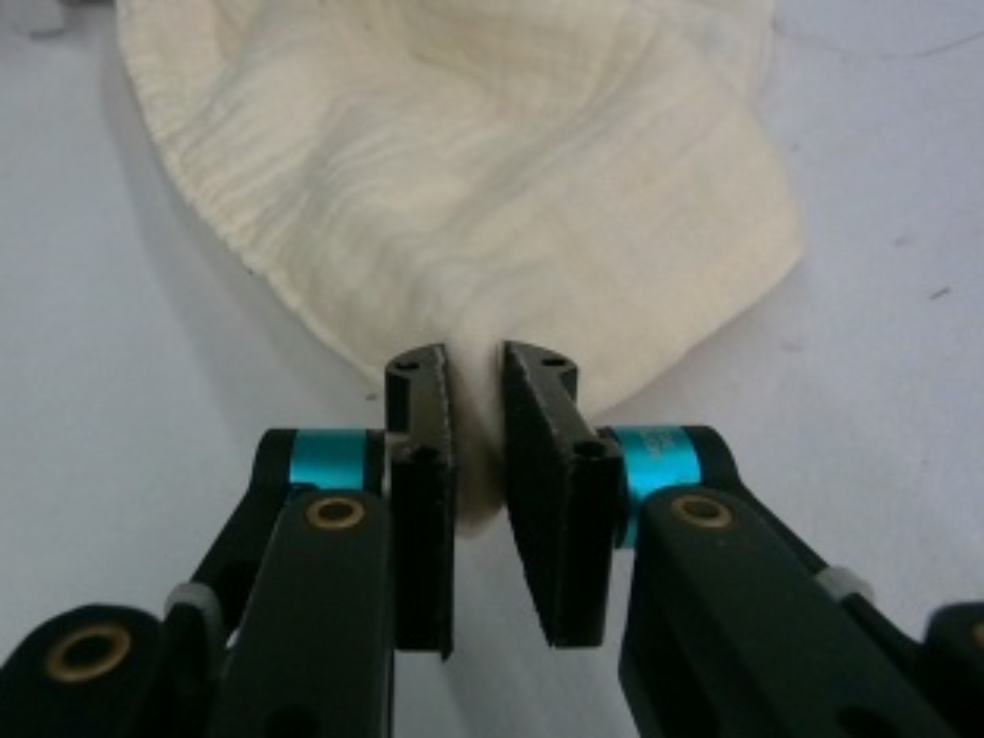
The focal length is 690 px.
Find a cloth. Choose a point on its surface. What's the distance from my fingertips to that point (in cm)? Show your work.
Where the fingertips would meet: at (457, 417), depth ≈ 11.2 cm
Cloth: at (493, 175), depth ≈ 15.6 cm
Ahead = object depth − fingertip depth = 15.6 − 11.2 = 4.4 cm
Right of the fingertips ≈ 1.2 cm
Down from the fingertips ≈ -5.3 cm
Straight-line distance = √(ahead² + right² + down²) = √(4.4² + 1.2² + (-5.3)²) = 7.0 cm
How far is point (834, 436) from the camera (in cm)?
12.4
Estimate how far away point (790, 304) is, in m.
0.138
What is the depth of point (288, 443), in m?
0.086
